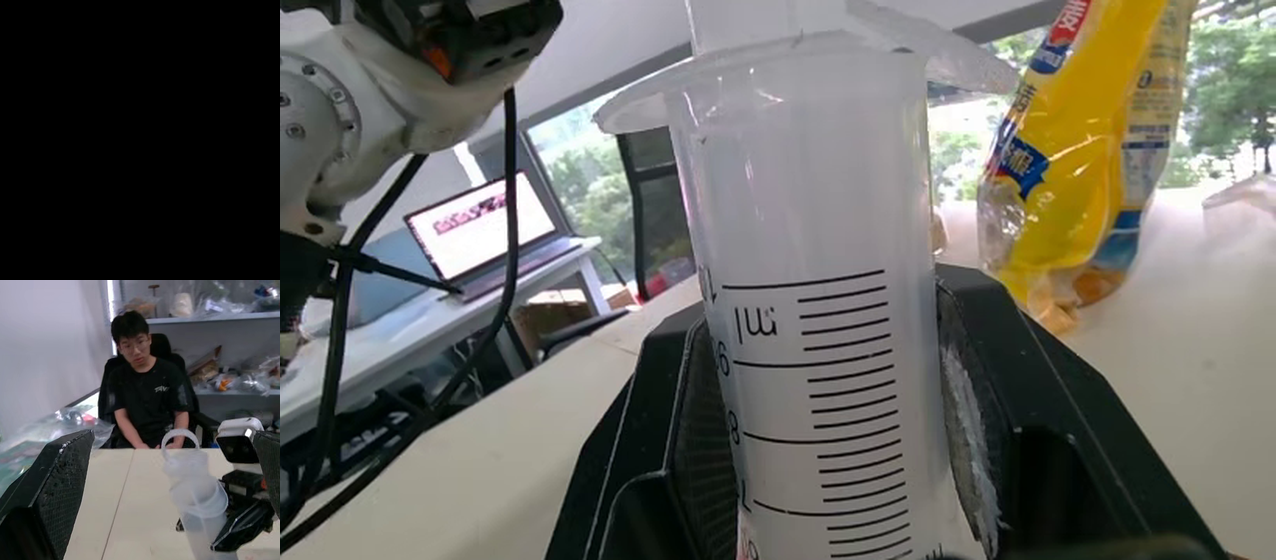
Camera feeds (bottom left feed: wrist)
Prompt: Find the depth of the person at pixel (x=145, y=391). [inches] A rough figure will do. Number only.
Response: 43

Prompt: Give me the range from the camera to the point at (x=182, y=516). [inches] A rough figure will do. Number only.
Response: 7

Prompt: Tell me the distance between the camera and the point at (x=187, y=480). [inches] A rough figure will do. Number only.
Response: 7

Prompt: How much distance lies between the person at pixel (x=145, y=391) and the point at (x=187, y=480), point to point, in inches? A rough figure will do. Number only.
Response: 37

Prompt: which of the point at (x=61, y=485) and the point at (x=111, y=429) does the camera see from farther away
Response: point at (x=111, y=429)

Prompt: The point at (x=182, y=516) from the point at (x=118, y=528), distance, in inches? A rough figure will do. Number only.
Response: 11

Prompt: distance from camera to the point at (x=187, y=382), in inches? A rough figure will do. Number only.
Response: 46

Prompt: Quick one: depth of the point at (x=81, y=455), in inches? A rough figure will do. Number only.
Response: 3

